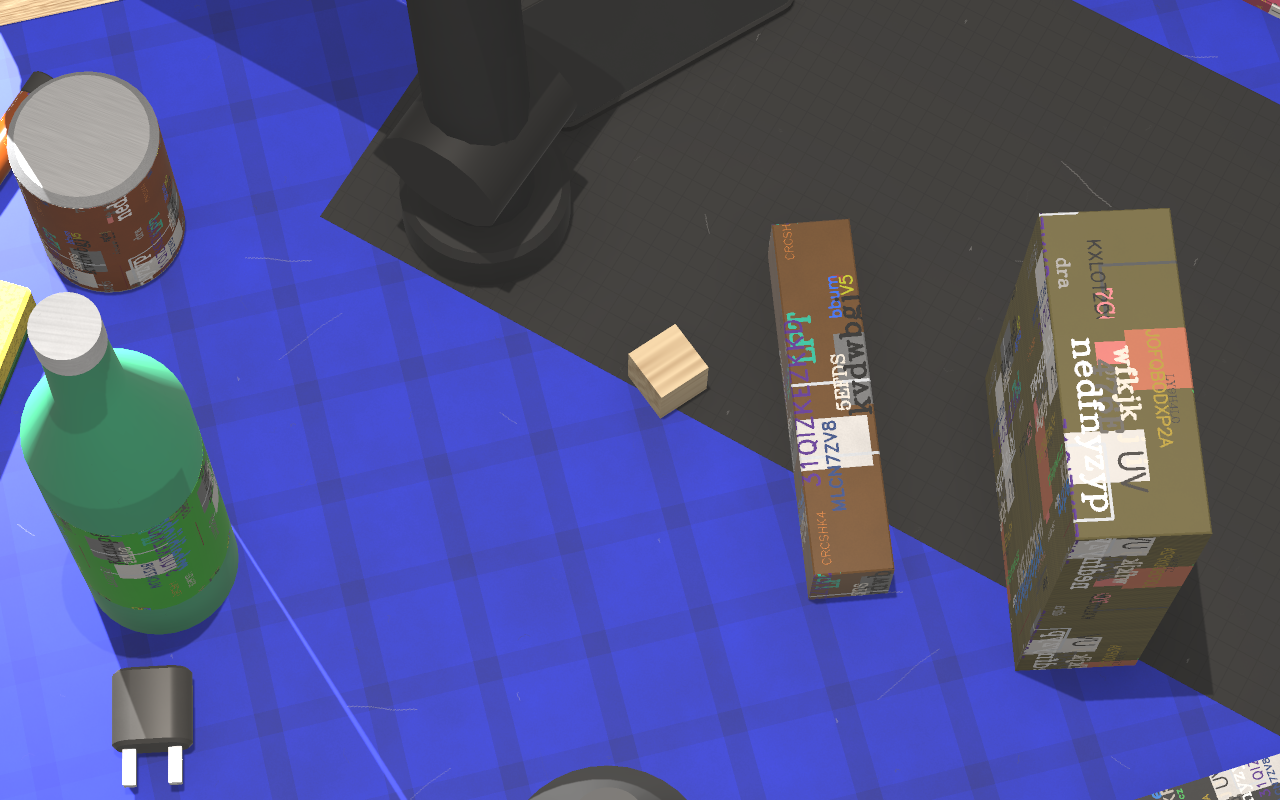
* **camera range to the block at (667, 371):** 151 centimeters
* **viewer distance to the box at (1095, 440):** 132 centimeters
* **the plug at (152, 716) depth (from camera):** 145 centimeters
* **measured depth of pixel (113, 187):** 146 centimeters
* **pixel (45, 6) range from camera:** 264 centimeters
